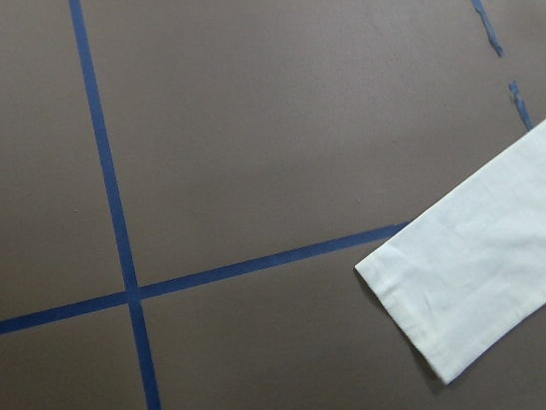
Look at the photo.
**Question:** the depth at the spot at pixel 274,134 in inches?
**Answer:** 16.5

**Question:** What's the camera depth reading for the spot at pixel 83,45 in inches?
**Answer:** 16.3

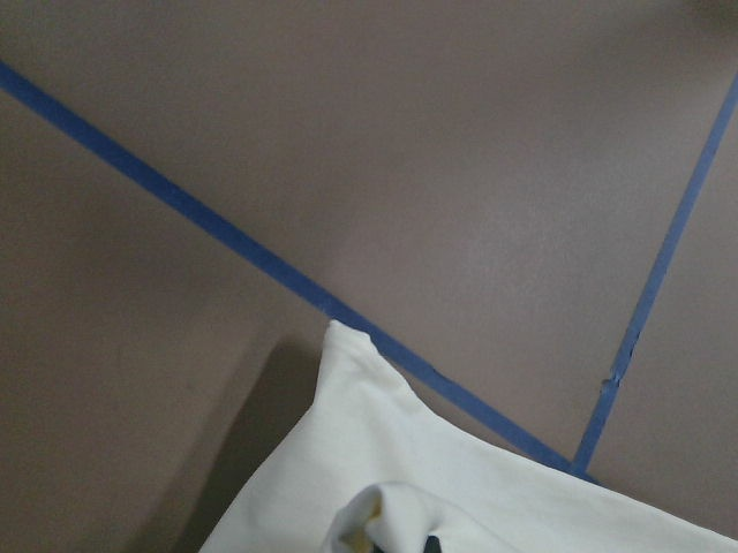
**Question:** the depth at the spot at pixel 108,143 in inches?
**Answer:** 9.9

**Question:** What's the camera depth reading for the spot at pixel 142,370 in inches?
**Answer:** 9.4

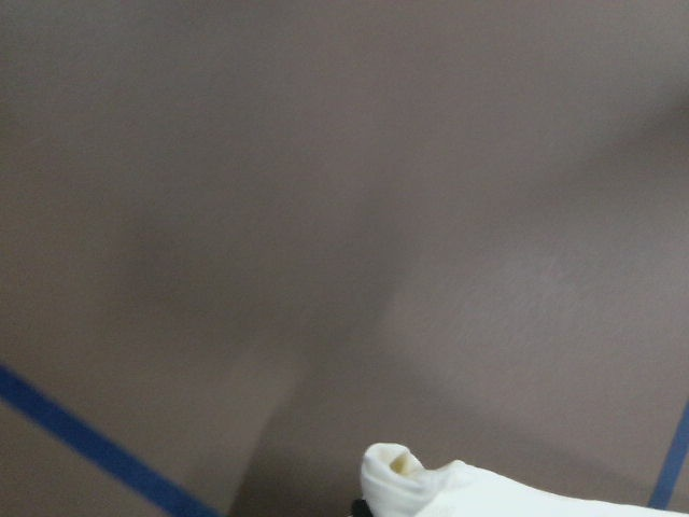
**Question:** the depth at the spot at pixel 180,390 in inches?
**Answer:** 7.9

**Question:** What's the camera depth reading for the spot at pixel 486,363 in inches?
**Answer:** 9.0

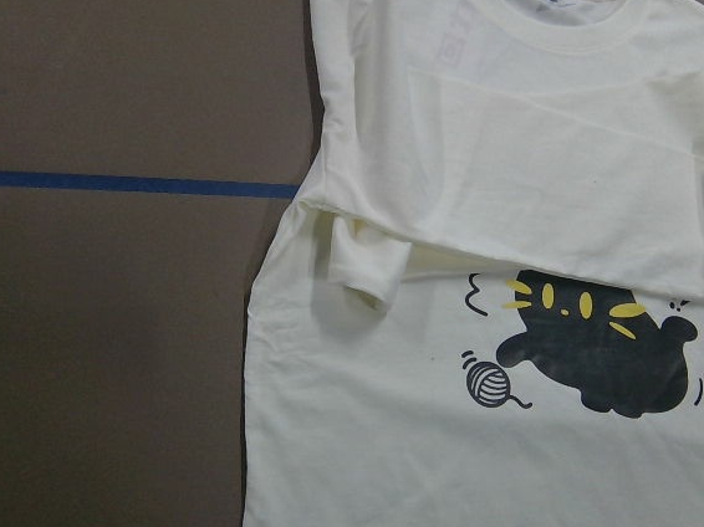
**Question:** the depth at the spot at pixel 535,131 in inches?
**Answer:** 17.9

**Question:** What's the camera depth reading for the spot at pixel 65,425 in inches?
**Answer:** 12.7

